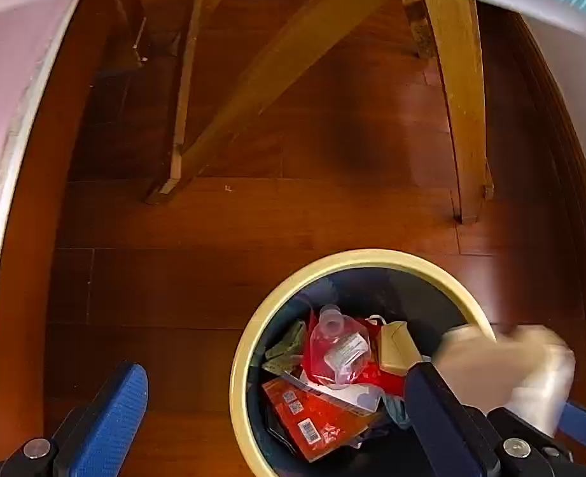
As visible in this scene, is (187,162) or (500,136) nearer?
(187,162)

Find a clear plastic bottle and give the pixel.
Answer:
(338, 348)

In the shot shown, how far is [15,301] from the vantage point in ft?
1.00

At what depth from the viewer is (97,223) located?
0.56m

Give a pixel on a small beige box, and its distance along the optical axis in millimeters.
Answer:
[396, 348], 422 millimeters

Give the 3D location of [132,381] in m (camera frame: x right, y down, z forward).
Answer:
(-0.043, 0.038, 0.095)

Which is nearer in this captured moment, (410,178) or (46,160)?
(46,160)

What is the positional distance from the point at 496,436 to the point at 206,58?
2.435 ft

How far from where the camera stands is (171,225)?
0.57 meters

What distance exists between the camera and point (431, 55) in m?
0.74

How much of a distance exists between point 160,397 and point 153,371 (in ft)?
0.12

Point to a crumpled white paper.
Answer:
(507,367)

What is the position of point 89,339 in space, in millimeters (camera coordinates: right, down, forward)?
(-297, 143, 505)

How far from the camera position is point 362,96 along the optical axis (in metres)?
0.68

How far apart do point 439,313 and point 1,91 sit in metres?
0.46

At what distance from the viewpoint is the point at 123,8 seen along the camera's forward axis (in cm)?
57.5

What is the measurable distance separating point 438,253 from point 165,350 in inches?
17.58

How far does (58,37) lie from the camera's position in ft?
1.09

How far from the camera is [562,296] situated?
0.62 m

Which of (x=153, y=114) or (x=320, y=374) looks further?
(x=153, y=114)
